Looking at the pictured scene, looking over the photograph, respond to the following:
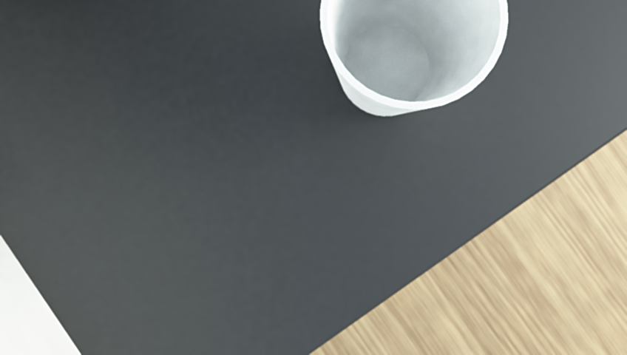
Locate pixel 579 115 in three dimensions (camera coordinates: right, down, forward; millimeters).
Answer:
(158, -37, 374)

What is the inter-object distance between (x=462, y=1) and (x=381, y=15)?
0.208 ft

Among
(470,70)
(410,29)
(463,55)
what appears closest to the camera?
(470,70)

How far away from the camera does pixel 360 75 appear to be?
37.1 centimetres

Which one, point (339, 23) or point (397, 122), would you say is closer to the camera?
point (339, 23)

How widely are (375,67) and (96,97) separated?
6.57 inches

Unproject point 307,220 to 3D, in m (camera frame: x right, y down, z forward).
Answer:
(-0.003, 0.026, 0.371)

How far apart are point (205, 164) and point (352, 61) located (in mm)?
106

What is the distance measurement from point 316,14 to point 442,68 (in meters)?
0.085

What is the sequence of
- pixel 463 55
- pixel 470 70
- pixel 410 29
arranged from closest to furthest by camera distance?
pixel 470 70
pixel 463 55
pixel 410 29

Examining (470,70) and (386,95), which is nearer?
(470,70)

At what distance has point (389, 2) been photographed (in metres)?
0.341

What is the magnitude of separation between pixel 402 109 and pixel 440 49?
0.296 feet

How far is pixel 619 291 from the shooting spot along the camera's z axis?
3.416 ft

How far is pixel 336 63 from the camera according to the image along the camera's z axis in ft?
0.881

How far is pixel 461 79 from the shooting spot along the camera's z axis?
0.958ft

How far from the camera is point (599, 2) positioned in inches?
14.83

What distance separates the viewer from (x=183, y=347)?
0.368 metres

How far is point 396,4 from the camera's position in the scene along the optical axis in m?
0.343

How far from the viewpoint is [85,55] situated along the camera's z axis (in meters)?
0.376

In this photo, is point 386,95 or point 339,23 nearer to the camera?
point 339,23

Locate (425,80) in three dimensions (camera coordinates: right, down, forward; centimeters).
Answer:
(6.6, -5.7, 37.1)

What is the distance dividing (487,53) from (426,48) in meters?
0.095
